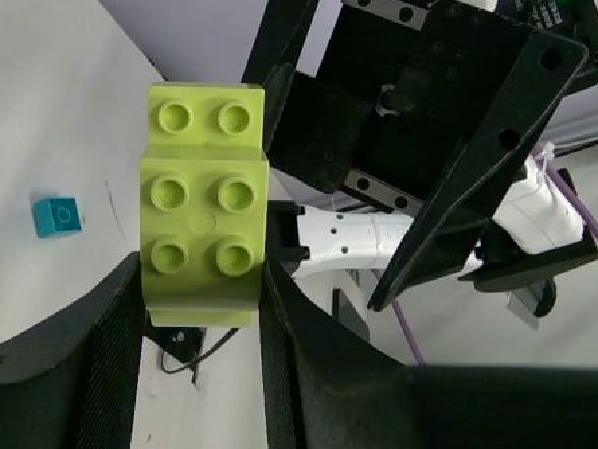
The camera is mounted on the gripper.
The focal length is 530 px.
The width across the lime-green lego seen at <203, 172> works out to 3 centimeters.
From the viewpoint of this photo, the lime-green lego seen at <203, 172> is 13 centimeters away.
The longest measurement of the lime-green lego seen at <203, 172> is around 6 centimeters.
